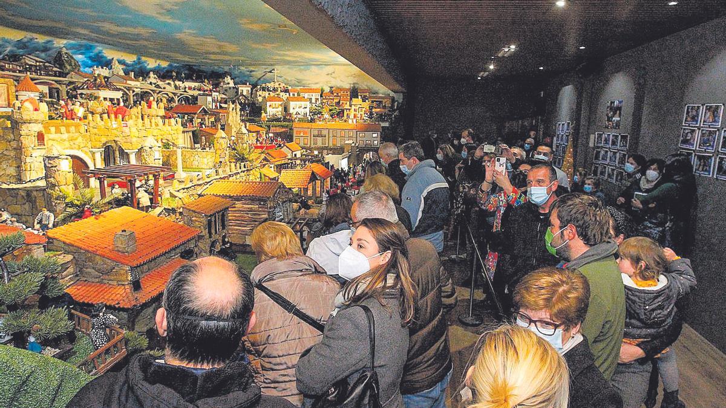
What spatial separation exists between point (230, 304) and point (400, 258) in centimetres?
92

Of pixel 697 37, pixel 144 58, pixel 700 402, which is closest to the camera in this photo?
pixel 700 402

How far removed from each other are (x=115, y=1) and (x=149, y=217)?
8.46m

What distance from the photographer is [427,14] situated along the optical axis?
5340mm

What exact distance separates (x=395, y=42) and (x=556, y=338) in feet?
21.8

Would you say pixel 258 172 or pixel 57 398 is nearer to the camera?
pixel 57 398

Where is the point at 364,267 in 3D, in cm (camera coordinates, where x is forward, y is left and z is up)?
(208, -1, -30)

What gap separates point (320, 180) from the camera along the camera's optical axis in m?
12.2

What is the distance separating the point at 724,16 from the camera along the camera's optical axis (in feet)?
17.4

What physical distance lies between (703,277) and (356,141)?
12883 mm

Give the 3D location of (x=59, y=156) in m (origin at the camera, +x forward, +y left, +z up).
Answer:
(13.33, 9.14, 1.42)

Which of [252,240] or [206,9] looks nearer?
[252,240]

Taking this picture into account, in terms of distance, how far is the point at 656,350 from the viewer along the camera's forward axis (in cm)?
264

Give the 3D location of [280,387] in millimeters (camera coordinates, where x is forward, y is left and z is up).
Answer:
(2199, 411, -912)

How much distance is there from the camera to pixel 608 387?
5.55ft

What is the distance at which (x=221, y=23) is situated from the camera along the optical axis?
1448 centimetres

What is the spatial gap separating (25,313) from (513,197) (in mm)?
3750

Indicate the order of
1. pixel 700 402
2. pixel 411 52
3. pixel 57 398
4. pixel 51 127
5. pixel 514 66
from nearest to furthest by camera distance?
pixel 57 398 → pixel 700 402 → pixel 411 52 → pixel 514 66 → pixel 51 127

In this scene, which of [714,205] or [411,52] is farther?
[411,52]

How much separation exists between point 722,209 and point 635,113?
309 centimetres

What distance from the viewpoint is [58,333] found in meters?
1.85

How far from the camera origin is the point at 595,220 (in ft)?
7.71

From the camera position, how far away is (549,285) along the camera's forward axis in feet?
6.27
